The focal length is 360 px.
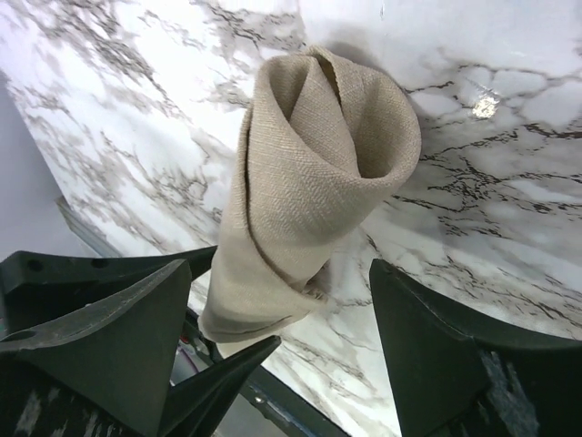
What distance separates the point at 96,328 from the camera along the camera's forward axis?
0.263 feet

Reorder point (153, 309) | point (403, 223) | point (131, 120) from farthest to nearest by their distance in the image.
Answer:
point (131, 120) → point (403, 223) → point (153, 309)

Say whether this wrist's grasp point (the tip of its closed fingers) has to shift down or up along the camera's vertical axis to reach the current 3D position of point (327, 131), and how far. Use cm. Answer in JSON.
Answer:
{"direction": "up", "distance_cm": 4.9}

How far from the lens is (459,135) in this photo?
0.125 m

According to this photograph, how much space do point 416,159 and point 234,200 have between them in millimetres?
72

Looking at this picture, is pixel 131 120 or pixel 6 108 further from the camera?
pixel 6 108

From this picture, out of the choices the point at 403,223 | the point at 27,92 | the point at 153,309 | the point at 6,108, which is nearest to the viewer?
the point at 153,309

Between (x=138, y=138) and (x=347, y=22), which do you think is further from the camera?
(x=138, y=138)

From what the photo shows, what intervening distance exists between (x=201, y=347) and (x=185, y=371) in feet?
0.581

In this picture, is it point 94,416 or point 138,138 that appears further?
point 138,138

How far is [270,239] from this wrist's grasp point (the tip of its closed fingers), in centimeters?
1.2

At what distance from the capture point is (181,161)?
10.25 inches

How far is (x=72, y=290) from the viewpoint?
0.194 meters

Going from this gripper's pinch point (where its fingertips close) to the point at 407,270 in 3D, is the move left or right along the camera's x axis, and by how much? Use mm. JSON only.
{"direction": "right", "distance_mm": 62}

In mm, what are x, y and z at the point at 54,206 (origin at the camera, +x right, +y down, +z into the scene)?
(-416, -25, 614)

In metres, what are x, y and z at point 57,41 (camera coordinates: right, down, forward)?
(-0.192, -0.146, 0.288)

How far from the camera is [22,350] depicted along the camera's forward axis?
5.9 cm

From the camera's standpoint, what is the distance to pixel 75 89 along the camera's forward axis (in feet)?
1.037

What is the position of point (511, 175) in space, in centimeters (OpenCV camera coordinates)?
(7.4, -1.5, 12.1)

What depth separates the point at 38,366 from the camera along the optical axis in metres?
0.061

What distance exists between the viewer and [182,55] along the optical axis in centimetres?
19.7

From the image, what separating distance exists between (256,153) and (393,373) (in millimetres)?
88

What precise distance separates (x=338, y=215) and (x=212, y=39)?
0.383ft

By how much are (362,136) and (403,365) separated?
0.274 ft

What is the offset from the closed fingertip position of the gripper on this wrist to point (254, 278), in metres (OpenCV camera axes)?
(-0.013, 0.008, 0.025)

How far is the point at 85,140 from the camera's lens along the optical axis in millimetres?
369

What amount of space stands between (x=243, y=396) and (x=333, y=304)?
1.076ft
